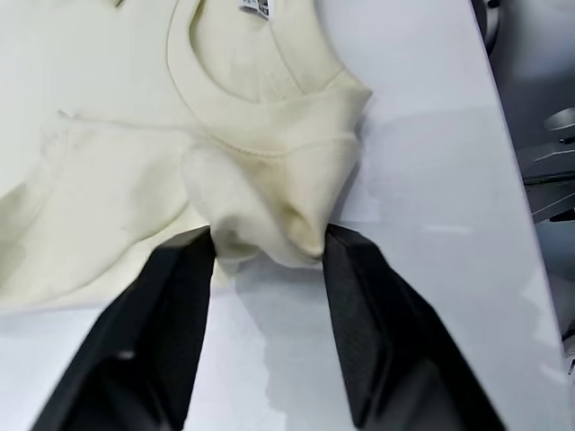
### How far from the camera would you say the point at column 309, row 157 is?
0.093m

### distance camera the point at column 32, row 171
0.151m

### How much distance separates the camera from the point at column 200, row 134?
0.117m

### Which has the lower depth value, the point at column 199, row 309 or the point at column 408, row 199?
The point at column 199, row 309

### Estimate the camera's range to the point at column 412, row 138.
0.106m

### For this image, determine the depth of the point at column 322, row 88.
0.104m

